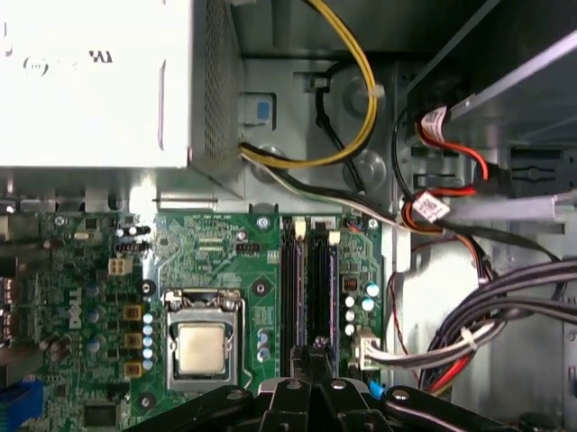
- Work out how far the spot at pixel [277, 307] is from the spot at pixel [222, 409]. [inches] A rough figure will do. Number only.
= 6
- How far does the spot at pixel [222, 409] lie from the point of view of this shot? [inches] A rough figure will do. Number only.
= 4
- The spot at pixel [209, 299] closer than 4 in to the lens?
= No.
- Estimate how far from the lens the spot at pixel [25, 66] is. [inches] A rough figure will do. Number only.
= 4
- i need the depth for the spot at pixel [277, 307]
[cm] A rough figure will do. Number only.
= 24
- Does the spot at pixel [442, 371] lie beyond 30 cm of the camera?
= No.
